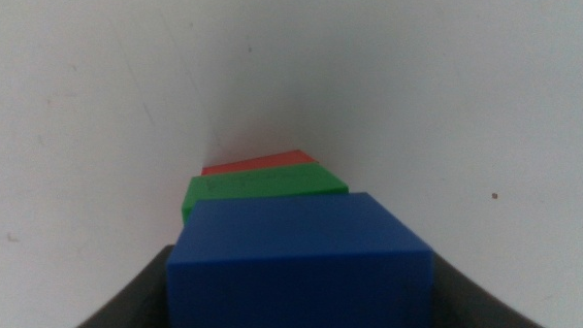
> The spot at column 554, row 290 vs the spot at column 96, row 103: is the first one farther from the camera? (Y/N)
Y
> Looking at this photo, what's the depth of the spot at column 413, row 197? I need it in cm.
25.1
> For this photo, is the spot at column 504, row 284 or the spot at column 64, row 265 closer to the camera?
spot at column 64, row 265
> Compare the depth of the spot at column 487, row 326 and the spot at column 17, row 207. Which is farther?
spot at column 17, row 207
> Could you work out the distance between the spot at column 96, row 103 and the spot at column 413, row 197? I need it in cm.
16.6
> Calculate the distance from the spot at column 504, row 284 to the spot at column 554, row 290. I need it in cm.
3.1
